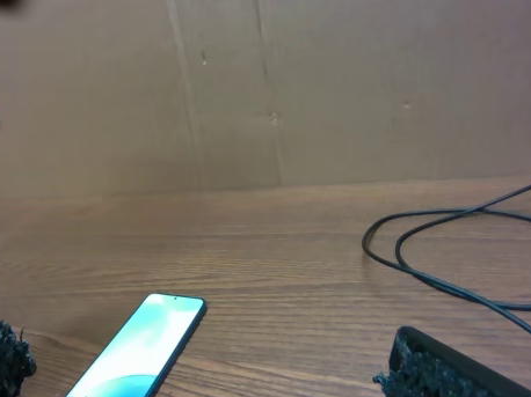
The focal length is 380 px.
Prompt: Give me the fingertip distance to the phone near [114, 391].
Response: 27.2 cm

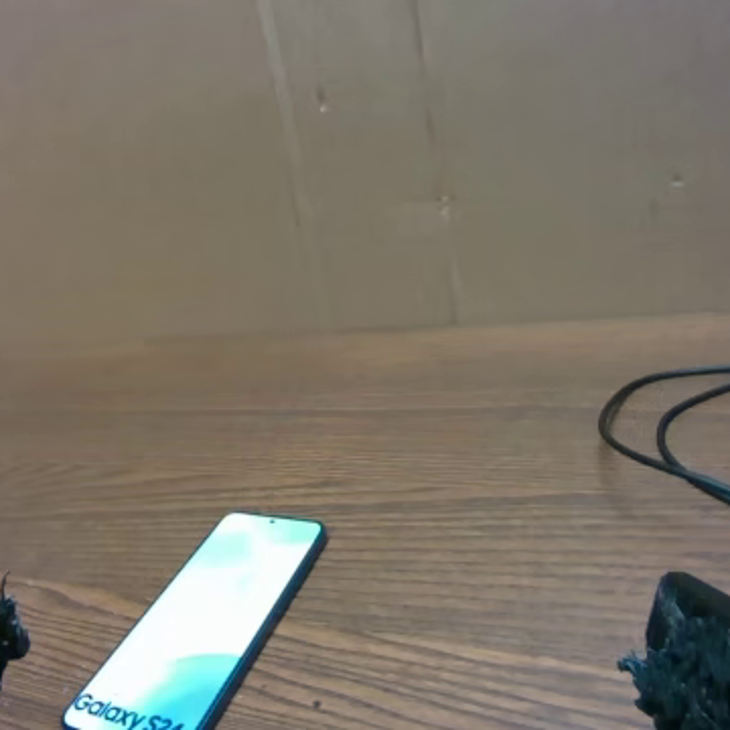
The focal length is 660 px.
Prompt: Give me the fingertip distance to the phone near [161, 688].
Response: 27.8 cm

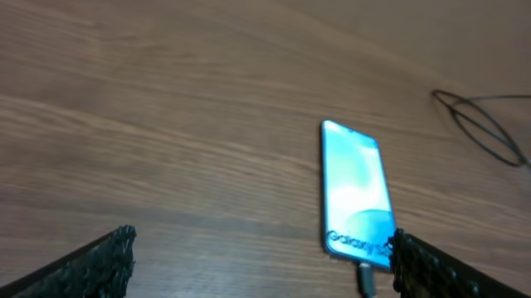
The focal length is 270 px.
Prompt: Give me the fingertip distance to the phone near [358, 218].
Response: 16.8 cm

